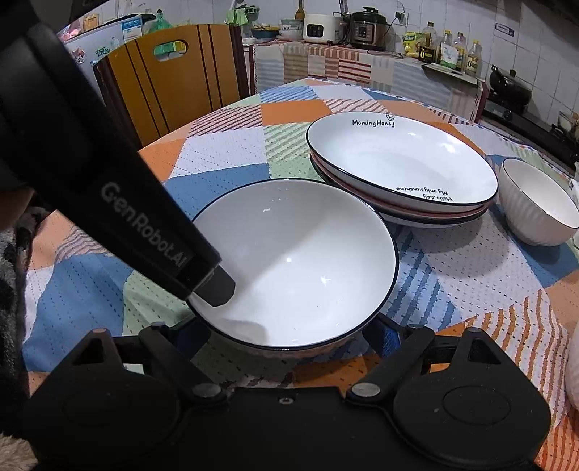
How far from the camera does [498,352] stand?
0.064m

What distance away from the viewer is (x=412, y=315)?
0.170m

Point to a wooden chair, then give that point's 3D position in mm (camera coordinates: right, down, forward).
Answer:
(173, 83), at (-275, -411, 532)

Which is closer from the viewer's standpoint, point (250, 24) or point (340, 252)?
point (340, 252)

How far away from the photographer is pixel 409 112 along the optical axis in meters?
0.447

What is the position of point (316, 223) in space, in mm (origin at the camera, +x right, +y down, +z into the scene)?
(20, -17, 174)

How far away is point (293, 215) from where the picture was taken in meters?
0.175

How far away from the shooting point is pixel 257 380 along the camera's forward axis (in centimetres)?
14.7

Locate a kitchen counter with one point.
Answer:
(362,61)

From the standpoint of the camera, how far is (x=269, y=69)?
1392 millimetres

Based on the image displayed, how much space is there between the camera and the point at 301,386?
14.3 cm

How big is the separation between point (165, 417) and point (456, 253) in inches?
9.56

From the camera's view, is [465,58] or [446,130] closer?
[446,130]

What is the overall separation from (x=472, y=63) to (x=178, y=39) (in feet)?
4.859

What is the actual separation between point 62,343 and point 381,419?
23.3cm

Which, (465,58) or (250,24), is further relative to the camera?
(250,24)

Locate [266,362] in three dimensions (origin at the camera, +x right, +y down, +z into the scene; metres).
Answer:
(-0.011, 0.067, 0.153)

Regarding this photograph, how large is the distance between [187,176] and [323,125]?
16.9cm

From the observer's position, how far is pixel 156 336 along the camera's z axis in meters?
0.081
